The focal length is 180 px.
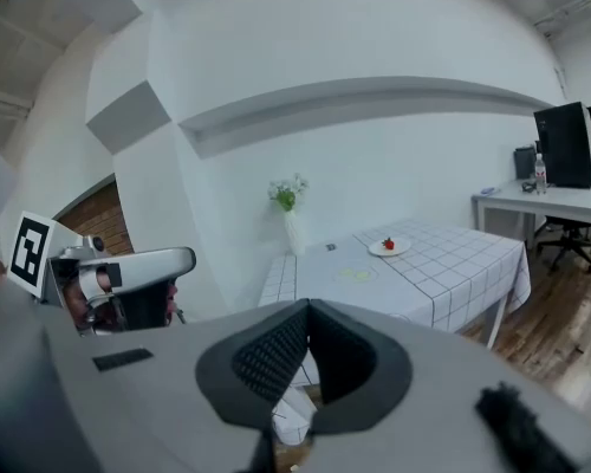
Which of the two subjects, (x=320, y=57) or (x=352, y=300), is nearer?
(x=352, y=300)

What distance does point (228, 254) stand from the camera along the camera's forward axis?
91.5 centimetres

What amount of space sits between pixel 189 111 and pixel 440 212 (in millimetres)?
1424

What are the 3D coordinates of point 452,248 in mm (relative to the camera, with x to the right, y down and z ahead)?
(491, 56, 450)

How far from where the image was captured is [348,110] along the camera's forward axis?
0.734m

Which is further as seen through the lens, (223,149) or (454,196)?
(454,196)

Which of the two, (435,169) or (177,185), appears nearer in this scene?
(177,185)

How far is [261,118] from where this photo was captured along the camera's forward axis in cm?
74.7

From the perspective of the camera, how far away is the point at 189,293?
76.5 centimetres

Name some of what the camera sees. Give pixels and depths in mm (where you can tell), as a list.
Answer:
- small white plate (378, 251): 612 mm
- office chair (569, 240)
- monitor (564, 143)
- white checked cloth (452, 274): 351 mm

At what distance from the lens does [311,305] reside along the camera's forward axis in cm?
10.9

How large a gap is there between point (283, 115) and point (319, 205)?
0.482 m

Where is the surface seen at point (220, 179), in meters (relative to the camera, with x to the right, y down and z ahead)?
(-0.375, -0.274, 0.823)

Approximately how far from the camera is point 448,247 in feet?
1.521

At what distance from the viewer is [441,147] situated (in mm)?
774

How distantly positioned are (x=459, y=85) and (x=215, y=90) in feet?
4.530

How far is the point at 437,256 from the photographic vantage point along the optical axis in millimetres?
451

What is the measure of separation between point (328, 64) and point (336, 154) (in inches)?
16.53
